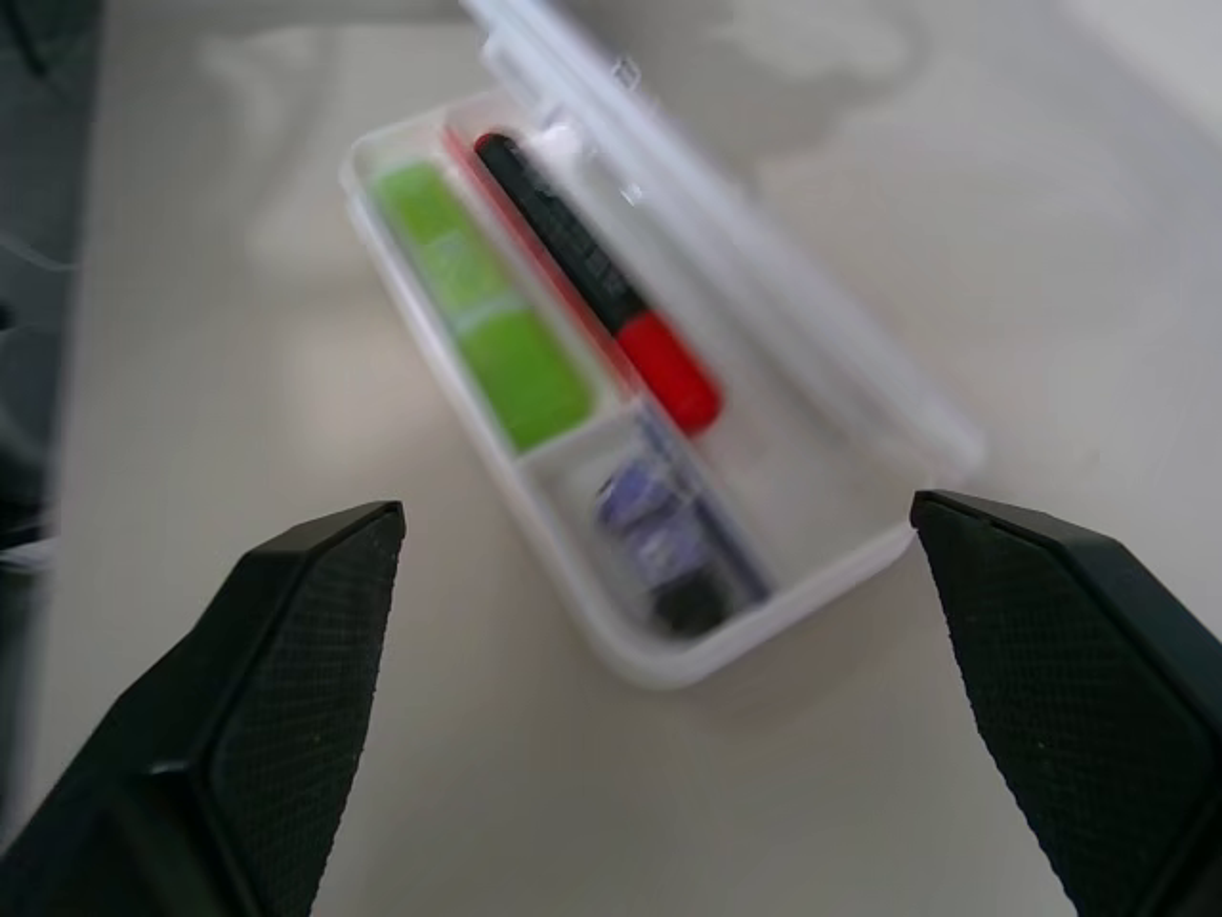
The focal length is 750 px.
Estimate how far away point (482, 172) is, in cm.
22.7
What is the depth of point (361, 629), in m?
0.084
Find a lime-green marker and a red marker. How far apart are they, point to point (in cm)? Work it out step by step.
Lime-green marker: pixel (537, 392), depth ≈ 19.3 cm
Red marker: pixel (663, 362), depth ≈ 19.2 cm
Offset in the image plane ≈ 3.3 cm
Depth offset = 19.3 - 19.2 = 0.1 cm
Straight-line distance = √(offset in the image plane² + depth offset²) = √(3.3² + 0.1²) = 3.3 cm
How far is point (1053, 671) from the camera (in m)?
0.071
